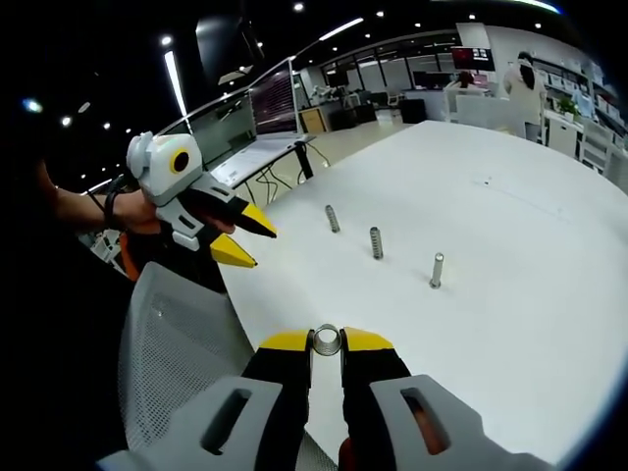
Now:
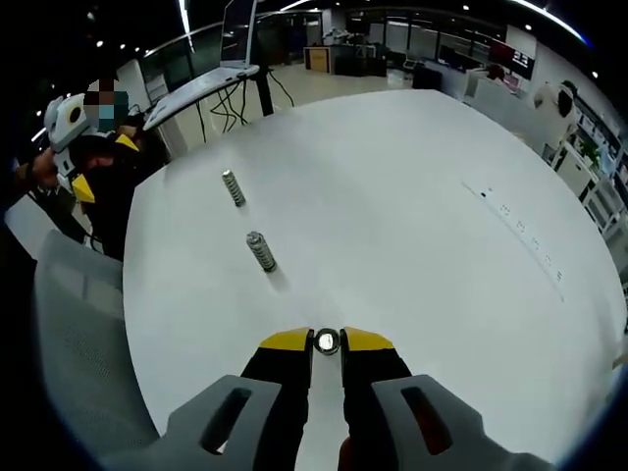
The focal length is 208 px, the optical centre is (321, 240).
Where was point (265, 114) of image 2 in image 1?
[307, 177]
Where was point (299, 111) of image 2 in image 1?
[338, 166]
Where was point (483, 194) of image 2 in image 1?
[486, 183]
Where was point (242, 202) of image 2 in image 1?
[338, 229]
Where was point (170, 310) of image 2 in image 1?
[306, 308]
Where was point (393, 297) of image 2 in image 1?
[457, 250]
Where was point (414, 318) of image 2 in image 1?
[474, 256]
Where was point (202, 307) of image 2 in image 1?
[338, 295]
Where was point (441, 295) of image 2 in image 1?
[483, 242]
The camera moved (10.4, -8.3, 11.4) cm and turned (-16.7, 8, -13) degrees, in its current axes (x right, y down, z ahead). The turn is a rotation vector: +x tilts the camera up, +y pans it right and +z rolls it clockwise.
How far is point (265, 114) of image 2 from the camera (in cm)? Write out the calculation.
Match in image 1: (307, 177)
Lens distortion: too large to triangulate
Depth ~ 56.6 cm
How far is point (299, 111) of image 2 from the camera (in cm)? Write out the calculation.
Match in image 1: (338, 166)
Lens distortion: too large to triangulate
Depth ~ 46.7 cm
